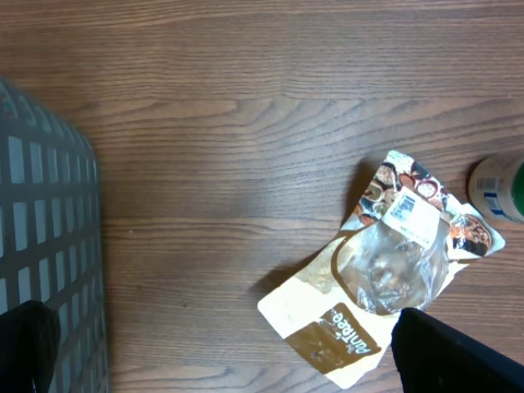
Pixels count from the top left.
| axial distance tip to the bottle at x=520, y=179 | 199 mm |
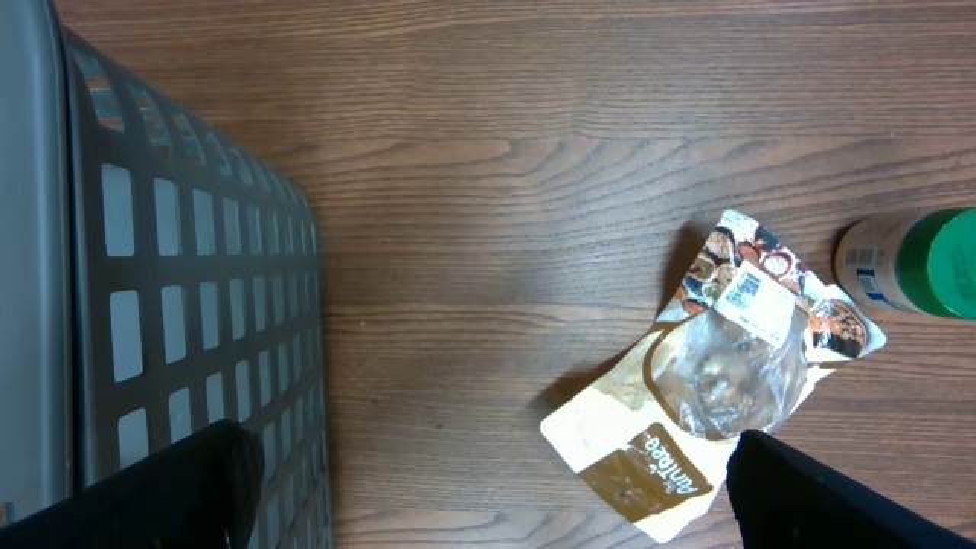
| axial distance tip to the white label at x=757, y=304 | 208 mm |
